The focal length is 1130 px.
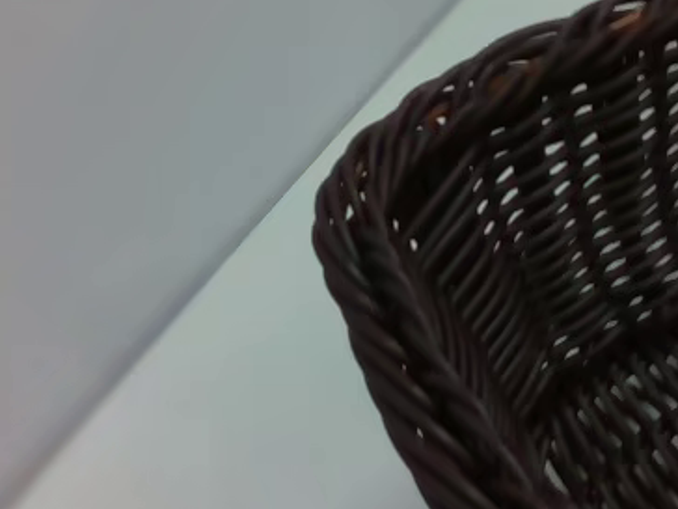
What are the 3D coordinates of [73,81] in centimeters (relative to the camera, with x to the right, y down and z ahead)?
(-11.3, -7.4, 48.2)

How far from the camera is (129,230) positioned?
21.07 inches

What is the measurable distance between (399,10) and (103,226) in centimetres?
19.0

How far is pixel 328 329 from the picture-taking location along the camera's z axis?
1.668 feet

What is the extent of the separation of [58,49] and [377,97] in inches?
7.22

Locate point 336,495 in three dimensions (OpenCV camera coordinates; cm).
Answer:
(-0.1, 9.5, 45.7)

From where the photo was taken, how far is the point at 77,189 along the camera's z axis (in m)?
0.507

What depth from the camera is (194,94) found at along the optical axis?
1.728 ft

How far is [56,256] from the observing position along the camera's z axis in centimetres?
51.5

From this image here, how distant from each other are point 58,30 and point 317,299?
0.537ft

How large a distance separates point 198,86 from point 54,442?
0.590 ft

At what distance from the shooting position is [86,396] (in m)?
0.545

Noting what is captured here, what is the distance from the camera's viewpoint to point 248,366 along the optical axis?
51.2 centimetres

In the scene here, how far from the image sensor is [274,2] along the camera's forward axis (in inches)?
20.95
